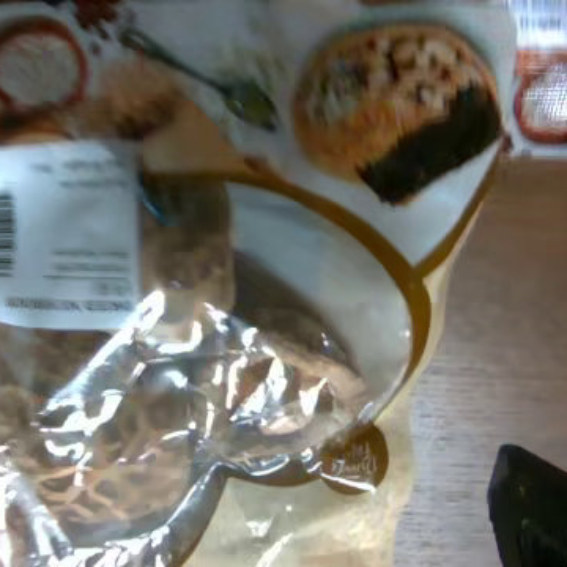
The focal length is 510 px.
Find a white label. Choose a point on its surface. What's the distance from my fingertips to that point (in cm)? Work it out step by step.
Where the fingertips would meet: at (238, 470), depth ≈ 9.5 cm
White label: at (43, 199), depth ≈ 11.2 cm
Ahead = object depth - fingertip depth = 11.2 - 9.5 = 1.7 cm
Right of the fingertips ≈ -4.3 cm
Down from the fingertips ≈ -5.3 cm
Straight-line distance = √(ahead² + right² + down²) = √(1.7² + (-4.3)² + (-5.3)²) = 7.0 cm
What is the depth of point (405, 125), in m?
0.11
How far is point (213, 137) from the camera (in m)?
0.11
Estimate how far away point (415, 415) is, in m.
0.16
